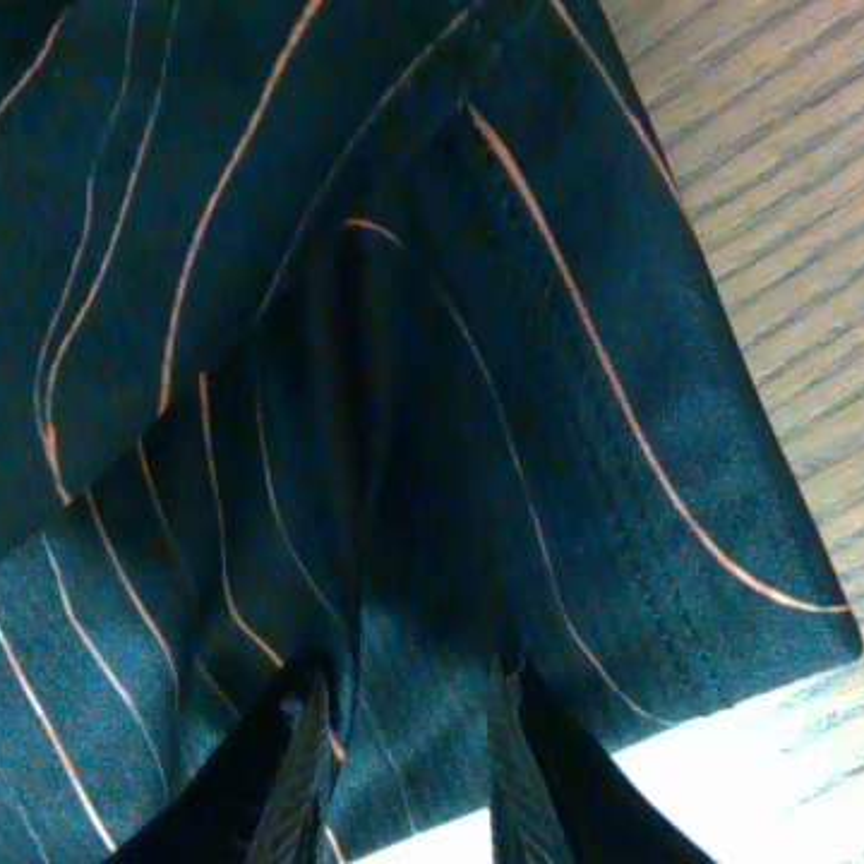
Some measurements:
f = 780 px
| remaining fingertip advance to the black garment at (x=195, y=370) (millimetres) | 14 |
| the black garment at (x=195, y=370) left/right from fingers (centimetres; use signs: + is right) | -2.4 |
